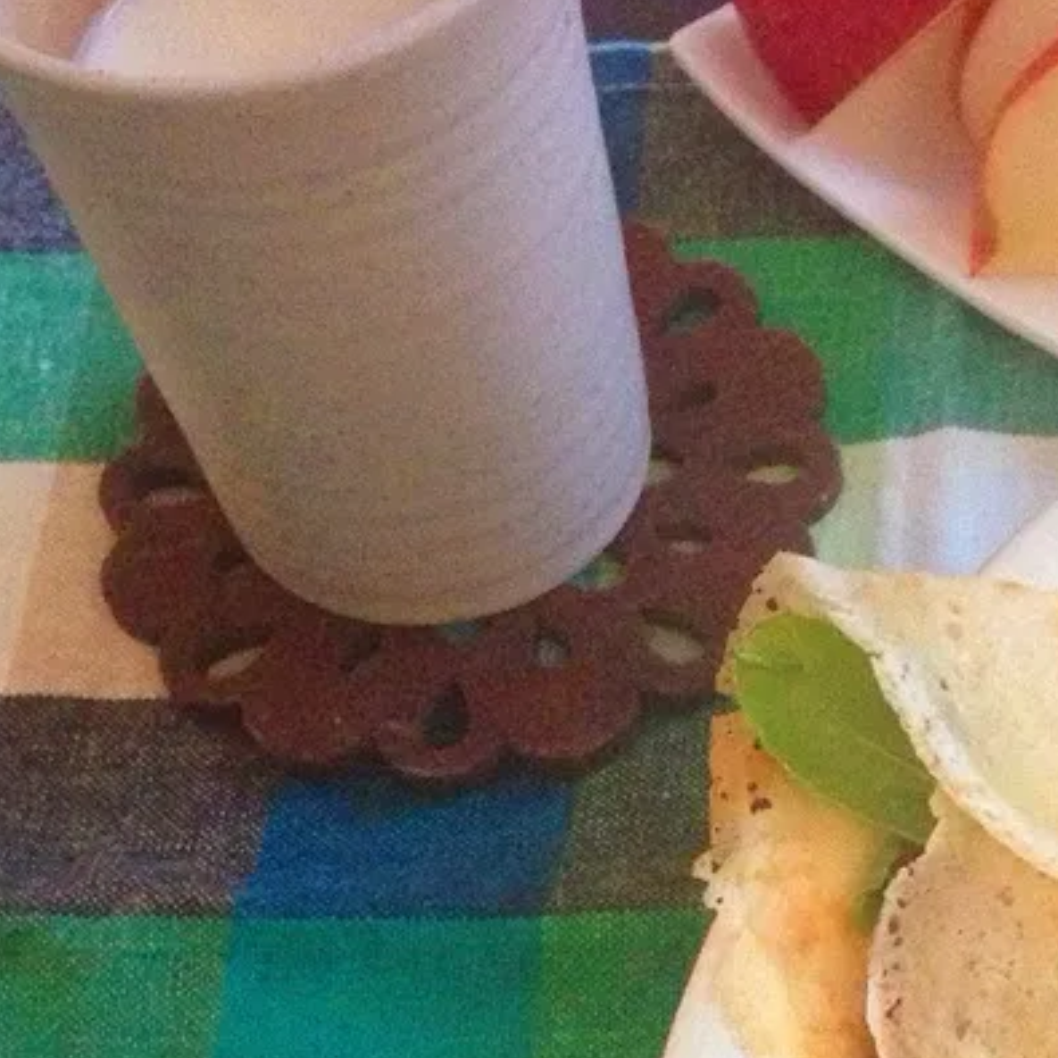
i need the depth for the brown wooden coaster located at <539, 646>
In inches, please. A rough figure will do.
Around 18 in

i need the depth for the spot at pixel <322, 470>
In inches, please. A rough figure will do.
Around 17 in

i need the depth for the spot at pixel <526, 1035>
In inches, please. A rough figure will do.
Around 17 in

i need the depth for the spot at pixel <780, 325>
In inches, please. A rough figure will do.
Around 20 in

i need the depth for the spot at pixel <1011, 995>
In inches, please. A rough figure will do.
Around 16 in

